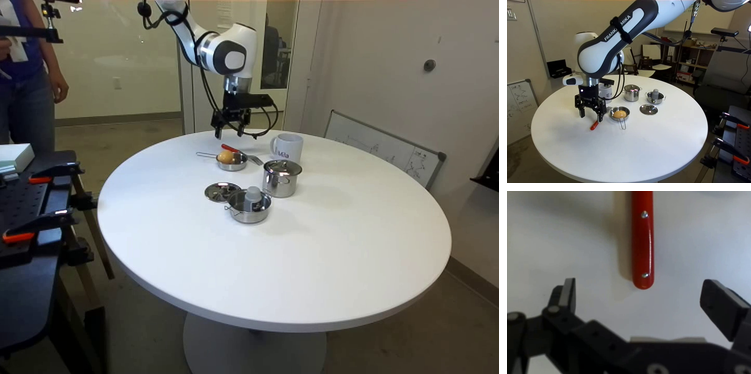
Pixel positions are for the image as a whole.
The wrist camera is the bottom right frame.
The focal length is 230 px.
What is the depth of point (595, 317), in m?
0.218
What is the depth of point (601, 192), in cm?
17.3
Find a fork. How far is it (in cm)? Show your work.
Position in the image: (643, 239)
Edge pixels: (631, 218), (653, 218)
Apparent size = 653 - 631 = 22 px
True size ≈ 1.6 cm
Depth = focal length * true size / apparent size = 230 * 1.6 / 22 = 16.7 cm
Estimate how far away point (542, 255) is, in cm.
19.0
